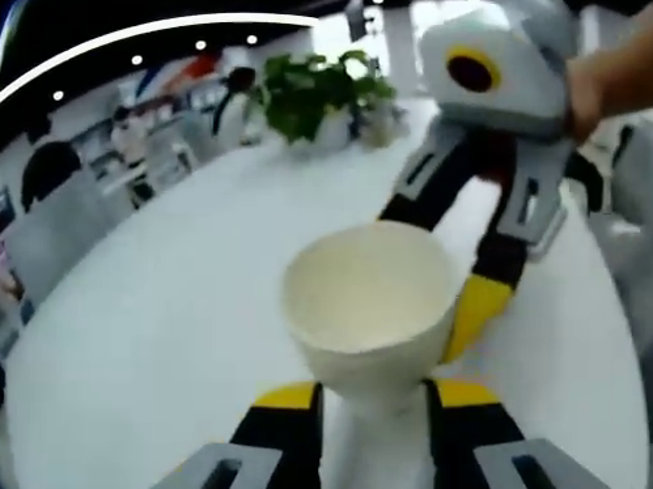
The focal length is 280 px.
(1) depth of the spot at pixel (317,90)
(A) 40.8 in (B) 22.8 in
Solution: (B)
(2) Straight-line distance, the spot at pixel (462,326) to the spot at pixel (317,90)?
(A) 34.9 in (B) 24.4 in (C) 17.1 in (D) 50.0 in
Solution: (B)
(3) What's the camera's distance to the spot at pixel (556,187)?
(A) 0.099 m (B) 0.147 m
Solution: (A)
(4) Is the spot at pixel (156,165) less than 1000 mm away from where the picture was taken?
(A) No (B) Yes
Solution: (A)
